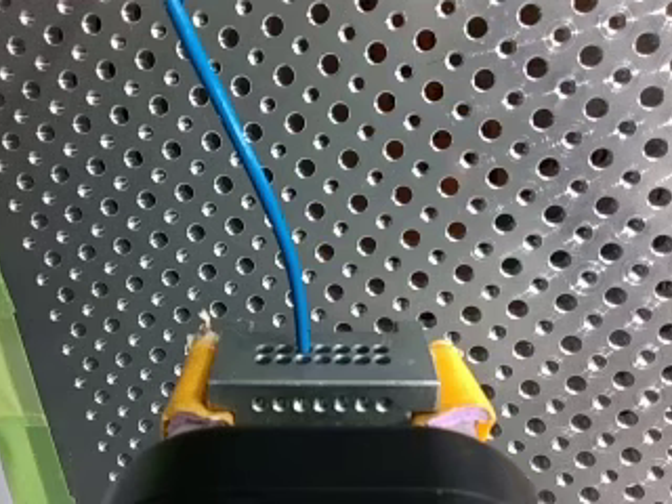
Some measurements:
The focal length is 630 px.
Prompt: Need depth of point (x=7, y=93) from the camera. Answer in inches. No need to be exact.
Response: 12 in.

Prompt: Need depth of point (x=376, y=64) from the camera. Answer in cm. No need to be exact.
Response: About 26 cm from the camera.

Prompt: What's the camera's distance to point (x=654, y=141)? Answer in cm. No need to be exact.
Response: Estimated at 26 cm.

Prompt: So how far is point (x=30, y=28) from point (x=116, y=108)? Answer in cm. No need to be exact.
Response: ~5 cm

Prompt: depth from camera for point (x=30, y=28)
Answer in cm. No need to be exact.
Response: Looks like 29 cm.

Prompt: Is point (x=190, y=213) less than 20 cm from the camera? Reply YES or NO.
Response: NO

